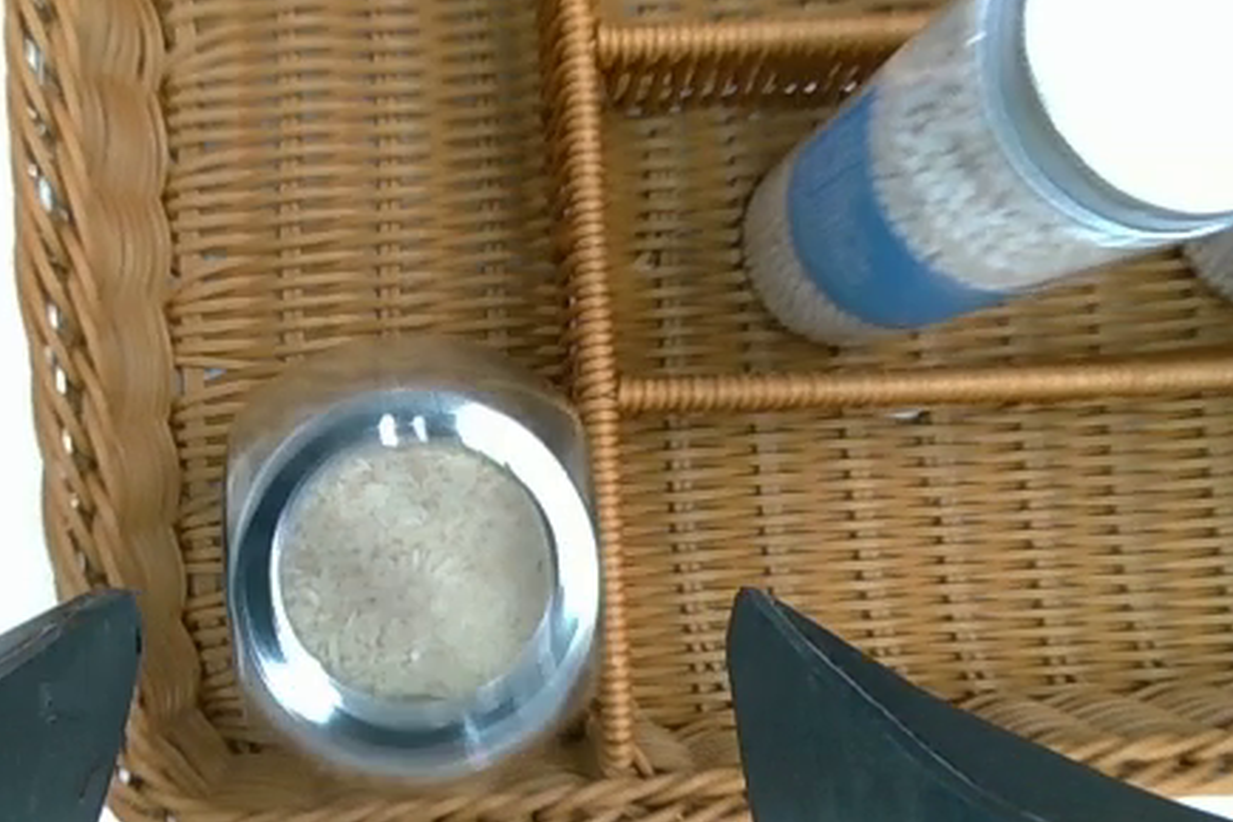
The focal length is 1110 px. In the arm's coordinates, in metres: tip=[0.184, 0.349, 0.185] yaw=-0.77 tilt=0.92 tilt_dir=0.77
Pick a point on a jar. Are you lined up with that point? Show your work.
Jar: at (1095, 111)
Going straight down, the gripper lands at: (430, 597)
Offset right in the picture ≈ 0.099 m
Offset up in the picture ≈ 0.077 m
Picture right, in the arm's axes = (cos(yaw), sin(yaw)) = (cos(-0.77), sin(-0.77)) = (0.718, -0.696)
Picture up, in the arm's axes = (-sin(yaw), cos(yaw)) = (0.696, 0.718)
Move = offset right × picture right + offset up × picture up = 0.099 × (0.718, -0.696) + 0.077 × (0.696, 0.718) = (0.125, -0.014) m
New position = tip + move = (0.184, 0.349) + (0.125, -0.014) = (0.309, 0.335) m
Length of the move = √(0.125² + (-0.014)²) = 0.126 m
Lined up (within 0.02 m)? 0.126 ≥ 0.02, so no
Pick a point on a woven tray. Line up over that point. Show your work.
Woven tray: at (454, 69)
Going straight down, the gripper lands at: (430, 597)
Offset right in the picture ≈ 0.004 m
Offset up in the picture ≈ 0.142 m
Picture right, in the arm's axes = (cos(yaw), sin(yaw)) = (cos(-0.77), sin(-0.77)) = (0.718, -0.696)
Picture up, in the arm's axes = (-sin(yaw), cos(yaw)) = (0.696, 0.718)
Move = offset right × picture right + offset up × picture up = 0.004 × (0.718, -0.696) + 0.142 × (0.696, 0.718) = (0.102, 0.099) m
New position = tip + move = (0.184, 0.349) + (0.102, 0.099) = (0.286, 0.448) m
Length of the move = √(0.102² + 0.099²) = 0.142 m
Already lined up (within 0.02 m)? 0.142 ≥ 0.02, so no
